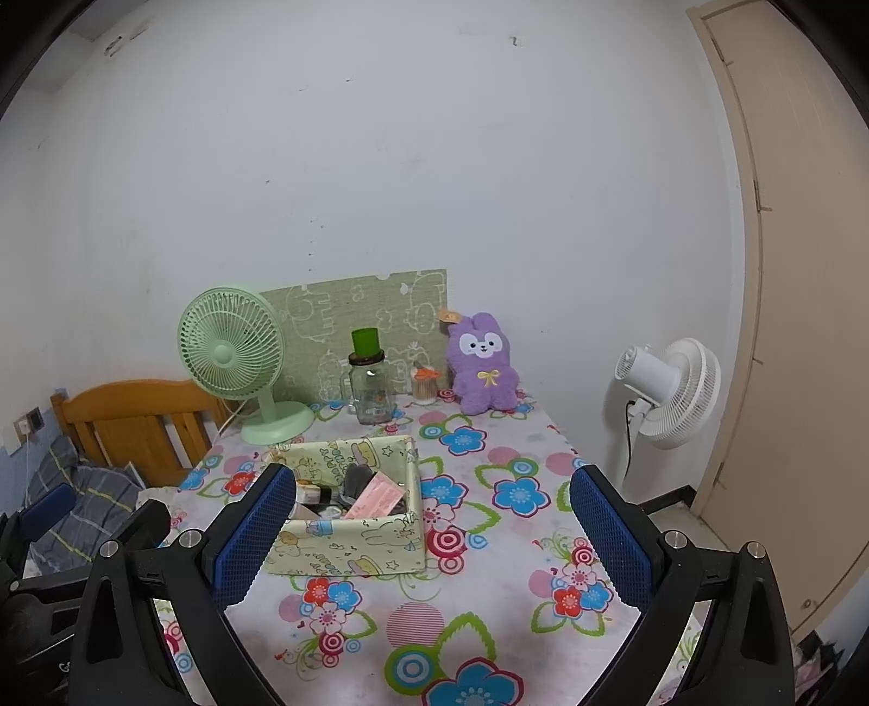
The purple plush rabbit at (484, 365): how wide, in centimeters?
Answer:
12.8cm
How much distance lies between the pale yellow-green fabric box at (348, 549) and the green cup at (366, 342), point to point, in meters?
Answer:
0.403m
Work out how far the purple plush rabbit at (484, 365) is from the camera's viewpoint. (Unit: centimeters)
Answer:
67.1cm
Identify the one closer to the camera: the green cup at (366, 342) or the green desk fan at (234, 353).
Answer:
the green desk fan
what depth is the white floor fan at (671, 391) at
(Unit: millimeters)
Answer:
654mm
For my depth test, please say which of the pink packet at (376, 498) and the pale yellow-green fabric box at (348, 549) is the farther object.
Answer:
the pink packet
